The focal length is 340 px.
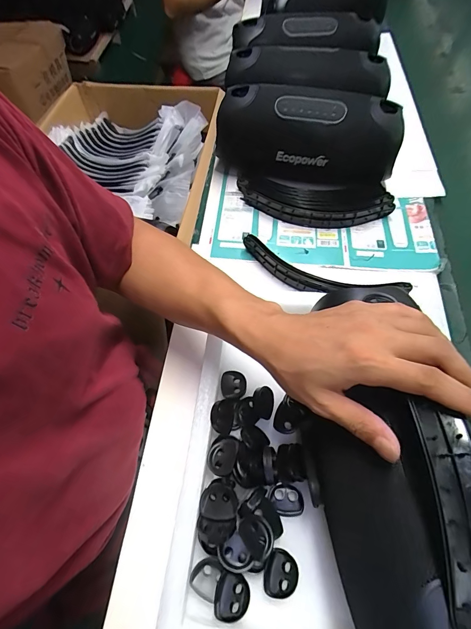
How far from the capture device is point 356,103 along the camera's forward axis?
50.6 cm

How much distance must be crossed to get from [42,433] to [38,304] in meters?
0.094

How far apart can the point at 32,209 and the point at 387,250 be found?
47.8 centimetres

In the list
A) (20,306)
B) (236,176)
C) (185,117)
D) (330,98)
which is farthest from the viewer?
(185,117)

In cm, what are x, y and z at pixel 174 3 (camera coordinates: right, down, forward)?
(-18.0, -91.0, 98.2)

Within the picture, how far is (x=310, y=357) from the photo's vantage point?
0.843 feet

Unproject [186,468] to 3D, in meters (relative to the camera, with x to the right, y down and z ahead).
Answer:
(-0.049, 0.154, 0.335)

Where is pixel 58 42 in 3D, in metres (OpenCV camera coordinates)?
(-0.961, -1.471, 1.819)

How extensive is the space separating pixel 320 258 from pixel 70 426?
0.402 metres

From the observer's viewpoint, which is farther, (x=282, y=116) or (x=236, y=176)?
(x=236, y=176)

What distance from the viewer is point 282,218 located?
559mm

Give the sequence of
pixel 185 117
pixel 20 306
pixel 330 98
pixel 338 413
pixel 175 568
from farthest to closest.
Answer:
pixel 185 117
pixel 330 98
pixel 175 568
pixel 338 413
pixel 20 306

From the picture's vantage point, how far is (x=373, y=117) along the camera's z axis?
1.654 ft

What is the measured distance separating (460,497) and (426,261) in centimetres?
38.4

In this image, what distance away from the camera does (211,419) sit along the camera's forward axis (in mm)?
355

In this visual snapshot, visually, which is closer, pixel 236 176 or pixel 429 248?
pixel 429 248

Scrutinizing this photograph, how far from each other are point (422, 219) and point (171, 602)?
1.967ft

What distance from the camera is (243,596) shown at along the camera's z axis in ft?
0.969

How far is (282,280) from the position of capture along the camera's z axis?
1.620 feet

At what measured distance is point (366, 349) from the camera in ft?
0.794

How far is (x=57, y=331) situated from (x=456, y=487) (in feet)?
0.936

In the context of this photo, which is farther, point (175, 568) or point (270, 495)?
point (270, 495)

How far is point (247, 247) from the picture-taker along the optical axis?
514 mm
